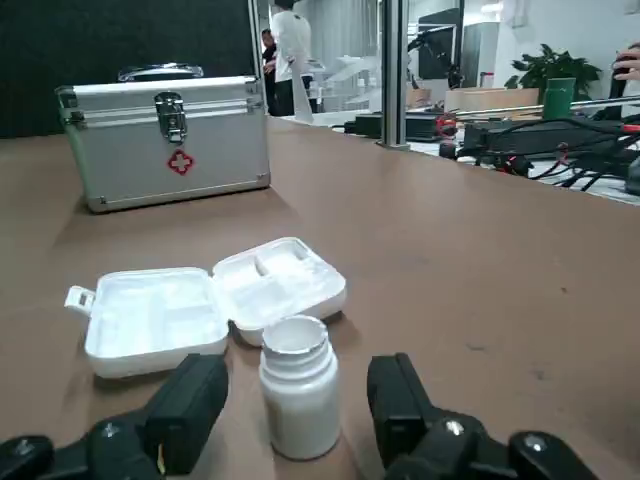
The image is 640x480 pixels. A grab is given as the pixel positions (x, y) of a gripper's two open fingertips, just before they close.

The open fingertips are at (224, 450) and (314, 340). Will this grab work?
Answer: Yes

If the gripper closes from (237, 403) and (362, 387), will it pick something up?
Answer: Yes

